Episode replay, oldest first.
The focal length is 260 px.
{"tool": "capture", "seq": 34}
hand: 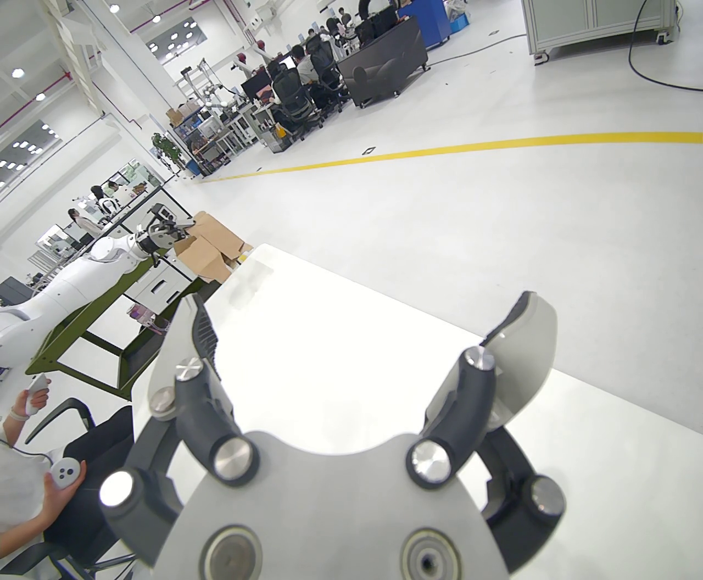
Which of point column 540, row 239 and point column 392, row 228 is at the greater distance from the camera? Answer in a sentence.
That would be point column 392, row 228.

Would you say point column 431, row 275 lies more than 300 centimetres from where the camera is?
no

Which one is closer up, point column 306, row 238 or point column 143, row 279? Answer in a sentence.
It's point column 143, row 279.

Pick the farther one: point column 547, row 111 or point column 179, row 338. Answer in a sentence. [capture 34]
That would be point column 547, row 111.

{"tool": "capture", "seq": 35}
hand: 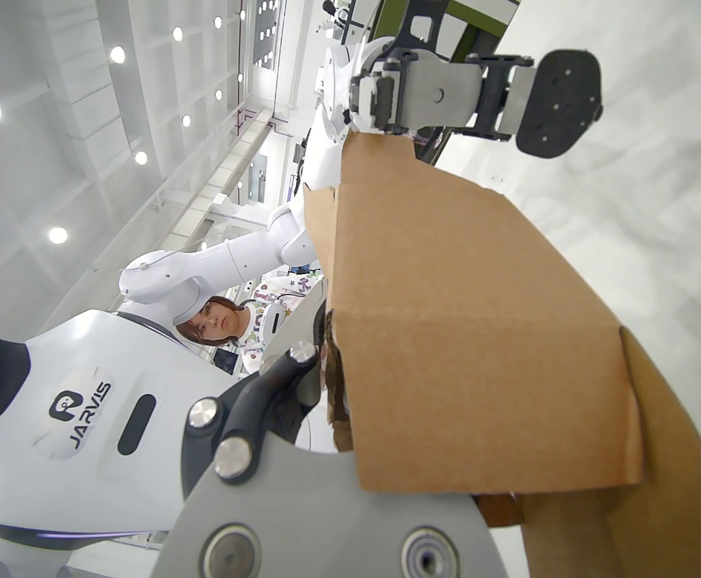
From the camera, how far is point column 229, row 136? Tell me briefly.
Looks like 606 centimetres.

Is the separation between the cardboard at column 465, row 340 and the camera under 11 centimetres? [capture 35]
yes

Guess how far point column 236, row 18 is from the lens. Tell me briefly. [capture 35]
Approximately 503 centimetres.

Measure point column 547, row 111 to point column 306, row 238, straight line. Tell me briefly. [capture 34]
Around 195 centimetres, point to point.

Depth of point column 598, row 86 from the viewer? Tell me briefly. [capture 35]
Roughly 12 centimetres.

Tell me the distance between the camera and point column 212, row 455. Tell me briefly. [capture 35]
6 centimetres.

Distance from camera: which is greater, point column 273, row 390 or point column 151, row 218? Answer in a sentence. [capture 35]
The more distant is point column 151, row 218.

